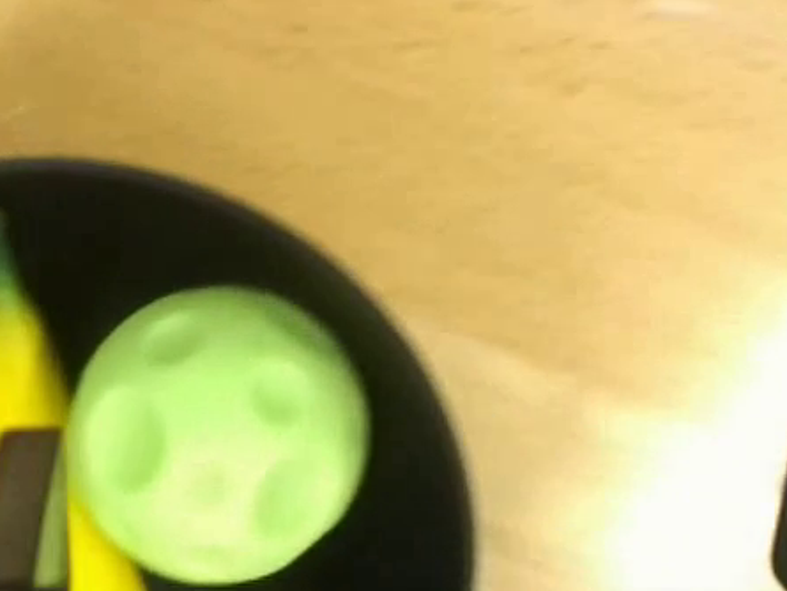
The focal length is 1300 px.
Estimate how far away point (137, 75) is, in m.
0.30
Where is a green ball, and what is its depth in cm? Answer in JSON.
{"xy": [216, 407], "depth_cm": 25.7}
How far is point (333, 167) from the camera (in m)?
0.31
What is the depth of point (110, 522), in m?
0.27
